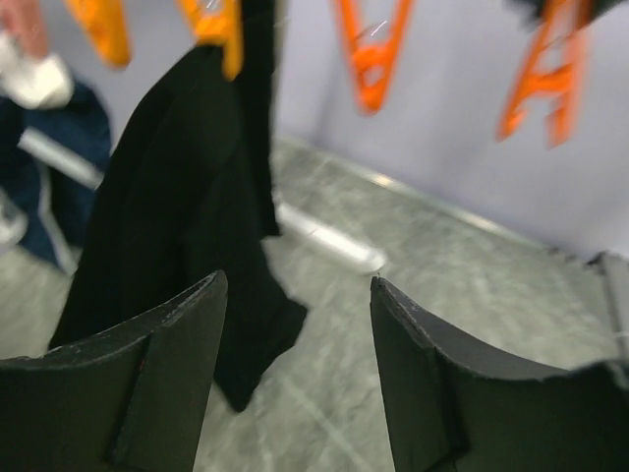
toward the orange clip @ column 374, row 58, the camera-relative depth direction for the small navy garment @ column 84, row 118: closer
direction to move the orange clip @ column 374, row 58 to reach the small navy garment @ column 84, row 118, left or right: left
